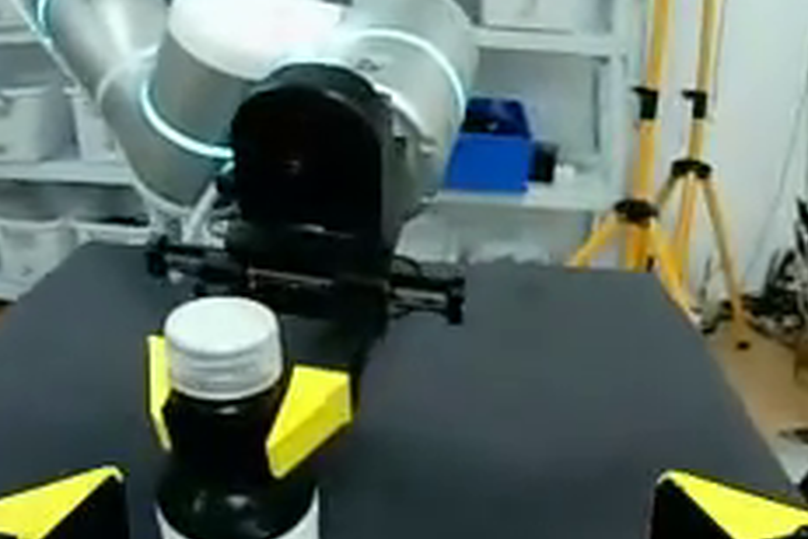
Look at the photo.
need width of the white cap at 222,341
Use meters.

About 0.038 meters

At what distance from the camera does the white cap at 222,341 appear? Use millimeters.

About 238 millimeters

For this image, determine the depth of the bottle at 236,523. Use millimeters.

About 244 millimeters

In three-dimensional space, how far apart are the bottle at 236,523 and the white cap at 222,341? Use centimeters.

About 6.8 centimeters

